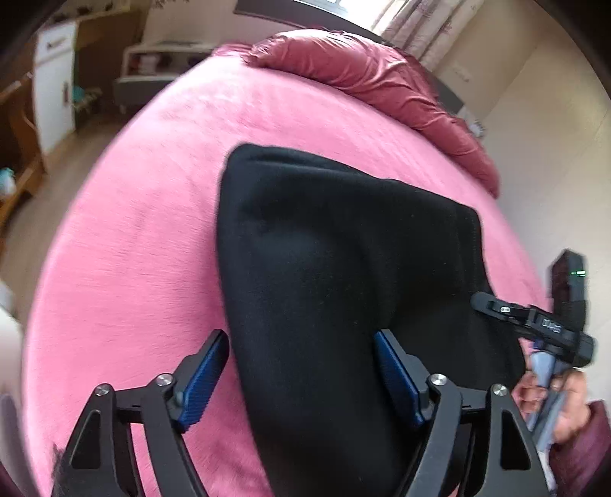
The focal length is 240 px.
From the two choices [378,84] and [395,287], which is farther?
[378,84]

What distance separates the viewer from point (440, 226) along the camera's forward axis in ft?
0.537

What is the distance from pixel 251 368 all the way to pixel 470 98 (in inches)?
95.29

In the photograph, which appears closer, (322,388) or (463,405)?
(463,405)

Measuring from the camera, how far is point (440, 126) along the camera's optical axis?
78.7 cm

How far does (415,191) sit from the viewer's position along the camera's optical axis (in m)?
0.156

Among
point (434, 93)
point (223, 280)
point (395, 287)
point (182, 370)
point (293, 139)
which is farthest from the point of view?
point (434, 93)

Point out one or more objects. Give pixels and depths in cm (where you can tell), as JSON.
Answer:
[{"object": "black pants", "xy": [344, 268], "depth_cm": 12.1}, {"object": "pink bed", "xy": [134, 229], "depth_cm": 15.0}, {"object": "red-pink duvet", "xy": [363, 73], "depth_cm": 62.8}, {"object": "white cabinet", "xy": [54, 77]}]

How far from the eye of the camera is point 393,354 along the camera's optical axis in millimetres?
93

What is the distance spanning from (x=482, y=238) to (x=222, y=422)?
11.46 inches

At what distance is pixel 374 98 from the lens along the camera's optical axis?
70.1 cm

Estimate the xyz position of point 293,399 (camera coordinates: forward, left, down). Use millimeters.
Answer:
(85, 4, 54)

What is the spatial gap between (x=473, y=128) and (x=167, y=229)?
2443mm

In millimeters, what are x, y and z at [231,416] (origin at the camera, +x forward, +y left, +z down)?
(116, 43, 90)

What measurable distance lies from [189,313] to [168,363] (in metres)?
0.036

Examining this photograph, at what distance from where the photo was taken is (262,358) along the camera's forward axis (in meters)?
0.090

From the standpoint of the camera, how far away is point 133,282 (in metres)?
0.132

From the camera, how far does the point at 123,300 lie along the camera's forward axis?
12.3 cm
